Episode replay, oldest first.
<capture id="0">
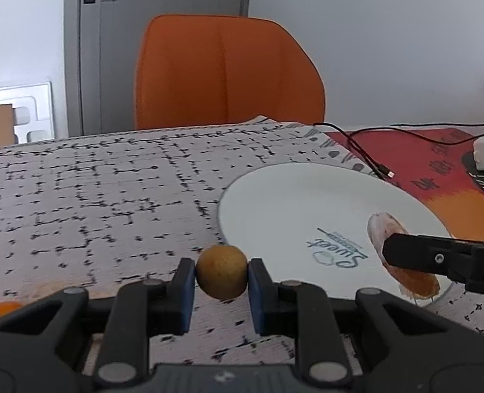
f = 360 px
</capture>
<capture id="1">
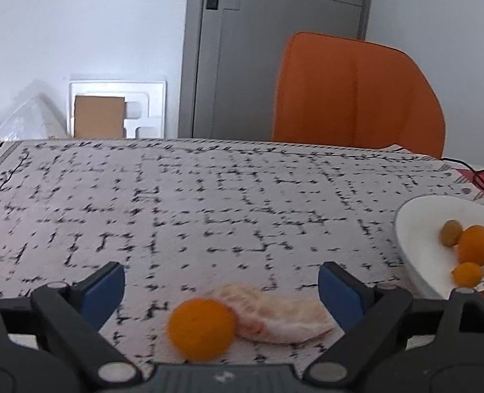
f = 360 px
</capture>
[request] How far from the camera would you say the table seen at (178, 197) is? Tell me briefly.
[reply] Depth: 35.2 centimetres.
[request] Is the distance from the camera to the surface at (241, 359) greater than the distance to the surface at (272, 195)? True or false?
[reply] False.
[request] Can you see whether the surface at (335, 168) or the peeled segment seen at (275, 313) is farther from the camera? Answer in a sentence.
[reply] The surface at (335, 168) is deeper.
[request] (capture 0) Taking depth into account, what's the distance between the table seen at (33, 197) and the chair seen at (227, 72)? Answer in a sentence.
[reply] My estimate is 58.8 centimetres.
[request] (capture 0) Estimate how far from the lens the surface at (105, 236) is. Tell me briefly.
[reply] 28.3 centimetres.
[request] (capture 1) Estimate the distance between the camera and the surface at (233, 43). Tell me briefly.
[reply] Roughly 154.0 centimetres from the viewpoint.
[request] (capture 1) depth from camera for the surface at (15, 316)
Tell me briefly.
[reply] Estimated at 8.1 centimetres.
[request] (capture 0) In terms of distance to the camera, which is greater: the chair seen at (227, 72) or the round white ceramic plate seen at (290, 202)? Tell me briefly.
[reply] Farther: the chair
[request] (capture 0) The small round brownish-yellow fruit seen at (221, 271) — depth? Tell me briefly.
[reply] 13.5 centimetres, roughly.
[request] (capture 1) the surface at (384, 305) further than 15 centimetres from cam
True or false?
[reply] False.
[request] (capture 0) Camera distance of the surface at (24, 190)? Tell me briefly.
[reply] Around 32.6 centimetres.
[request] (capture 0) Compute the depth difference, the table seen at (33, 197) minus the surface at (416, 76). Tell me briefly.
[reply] -56.9 centimetres, approximately.
